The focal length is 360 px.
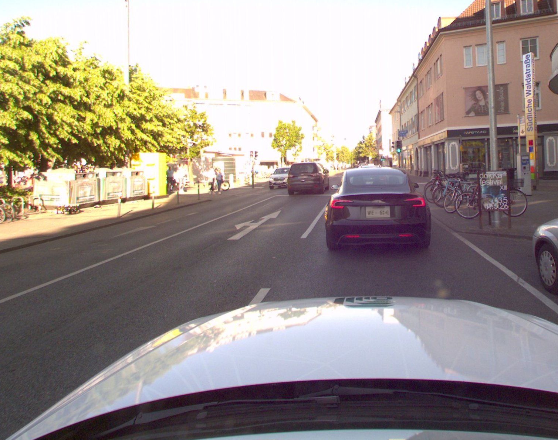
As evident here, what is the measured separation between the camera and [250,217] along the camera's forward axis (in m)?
11.3

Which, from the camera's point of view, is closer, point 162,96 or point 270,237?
point 270,237

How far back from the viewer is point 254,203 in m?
16.0

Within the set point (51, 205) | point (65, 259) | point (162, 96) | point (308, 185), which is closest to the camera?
point (65, 259)

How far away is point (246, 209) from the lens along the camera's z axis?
13.7 metres

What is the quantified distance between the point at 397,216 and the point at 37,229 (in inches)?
424

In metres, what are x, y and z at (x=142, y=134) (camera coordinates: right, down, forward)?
(-6.78, -4.46, 20.10)

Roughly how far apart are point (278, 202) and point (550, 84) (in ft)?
35.8

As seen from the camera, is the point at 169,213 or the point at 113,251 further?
the point at 169,213

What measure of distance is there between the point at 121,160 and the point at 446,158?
2064cm

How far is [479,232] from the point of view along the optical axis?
22.9 feet

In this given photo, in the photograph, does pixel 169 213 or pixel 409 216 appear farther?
pixel 169 213

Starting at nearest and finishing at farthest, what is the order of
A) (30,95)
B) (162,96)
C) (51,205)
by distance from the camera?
(30,95)
(51,205)
(162,96)

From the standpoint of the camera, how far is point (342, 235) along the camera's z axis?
18.2ft

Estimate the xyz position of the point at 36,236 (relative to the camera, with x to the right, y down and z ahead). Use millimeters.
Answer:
(-5946, 285, 10937)

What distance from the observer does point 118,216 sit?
1396 cm

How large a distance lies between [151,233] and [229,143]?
73872 millimetres

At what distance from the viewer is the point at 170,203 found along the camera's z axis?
18.3 meters

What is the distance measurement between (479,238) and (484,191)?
4.61ft

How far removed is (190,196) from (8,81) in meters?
9.74

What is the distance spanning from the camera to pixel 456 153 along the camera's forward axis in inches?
933

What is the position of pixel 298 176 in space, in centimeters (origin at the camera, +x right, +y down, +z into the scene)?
(105, -212, 1801)

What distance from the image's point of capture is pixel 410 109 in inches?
1595
